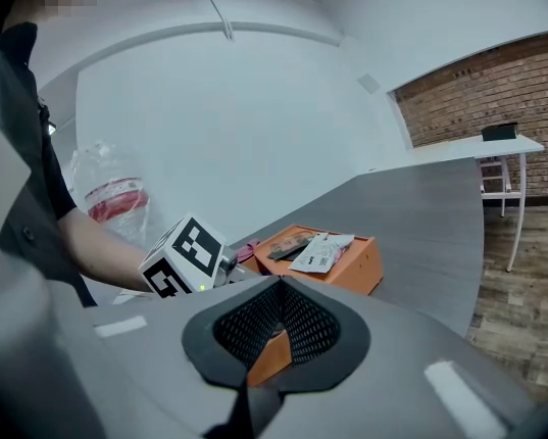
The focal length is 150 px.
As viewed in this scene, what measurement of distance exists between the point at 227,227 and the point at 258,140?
17.94 inches

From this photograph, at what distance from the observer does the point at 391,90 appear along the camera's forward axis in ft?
2.92

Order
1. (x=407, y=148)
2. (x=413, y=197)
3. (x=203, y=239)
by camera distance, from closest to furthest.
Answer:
(x=203, y=239), (x=413, y=197), (x=407, y=148)

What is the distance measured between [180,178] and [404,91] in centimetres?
195.1

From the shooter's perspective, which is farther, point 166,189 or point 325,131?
point 325,131

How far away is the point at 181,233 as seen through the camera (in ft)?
0.44

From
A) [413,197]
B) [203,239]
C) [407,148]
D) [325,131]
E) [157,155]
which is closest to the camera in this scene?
[203,239]

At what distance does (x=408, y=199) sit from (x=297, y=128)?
691mm

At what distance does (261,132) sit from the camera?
0.72m

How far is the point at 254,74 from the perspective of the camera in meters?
0.66

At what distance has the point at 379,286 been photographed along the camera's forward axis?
0.21 meters

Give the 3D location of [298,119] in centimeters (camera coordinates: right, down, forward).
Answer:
(13.9, -58.2, 78.9)

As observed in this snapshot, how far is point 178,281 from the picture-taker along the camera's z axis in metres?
0.12

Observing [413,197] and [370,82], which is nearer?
[413,197]

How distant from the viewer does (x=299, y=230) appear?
1.238ft

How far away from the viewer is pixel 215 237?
17.5 cm

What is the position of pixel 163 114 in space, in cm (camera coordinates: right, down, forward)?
(-52.3, -46.4, 53.9)

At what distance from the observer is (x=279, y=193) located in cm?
78.9

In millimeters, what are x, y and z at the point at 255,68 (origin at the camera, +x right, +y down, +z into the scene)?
(-125, -867, 657)

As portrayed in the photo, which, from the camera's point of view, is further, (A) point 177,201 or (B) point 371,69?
(B) point 371,69

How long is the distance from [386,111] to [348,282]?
1.66m

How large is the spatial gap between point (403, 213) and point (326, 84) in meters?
1.10

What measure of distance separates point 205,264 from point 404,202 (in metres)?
0.52
